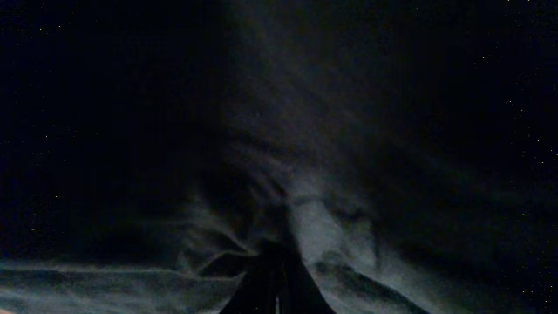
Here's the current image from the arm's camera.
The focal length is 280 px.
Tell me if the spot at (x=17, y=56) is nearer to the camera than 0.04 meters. no
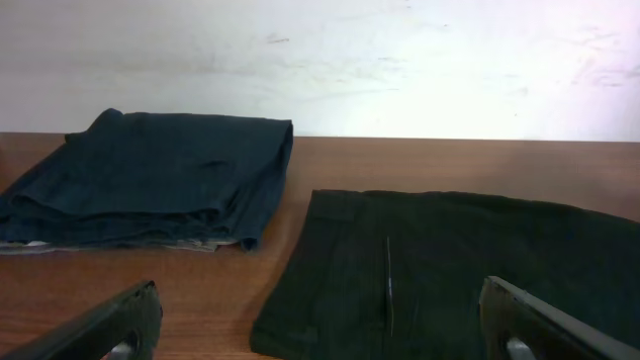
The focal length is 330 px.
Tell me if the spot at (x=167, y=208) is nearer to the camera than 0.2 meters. no
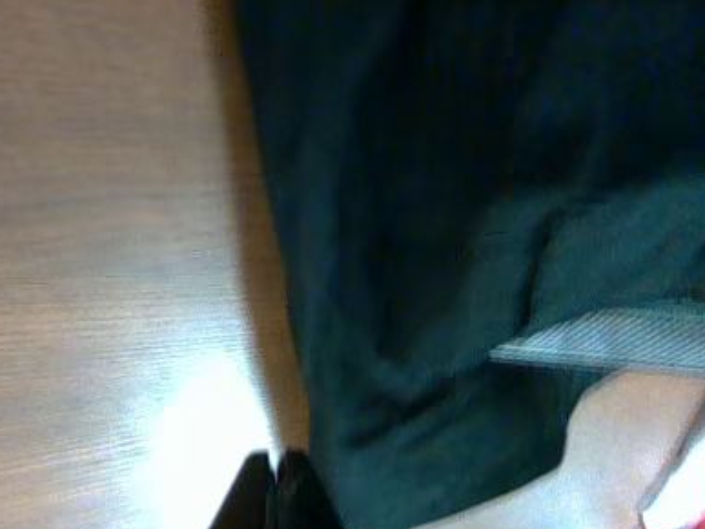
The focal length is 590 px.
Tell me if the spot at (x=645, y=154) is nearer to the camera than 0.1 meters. no
